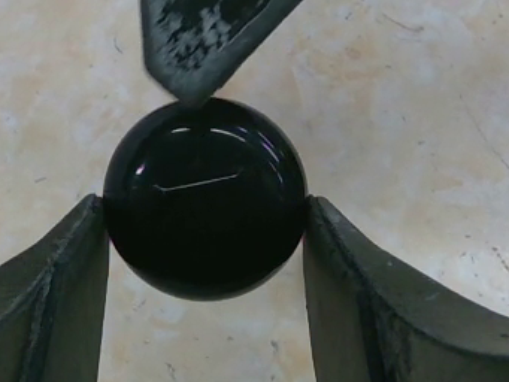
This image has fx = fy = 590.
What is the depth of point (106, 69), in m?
0.39
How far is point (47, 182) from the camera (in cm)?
36.1
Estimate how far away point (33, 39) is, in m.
0.42
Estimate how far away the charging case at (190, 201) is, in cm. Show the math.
Physical size: about 4.7 cm
Edges: (105, 213), (306, 186)
Size in pixels = sqrt((306 - 105)^2 + (213 - 186)^2) = 203 px
Depth = focal length * physical size / size in pixels = 590 * 4.7 / 203 = 13.7 cm
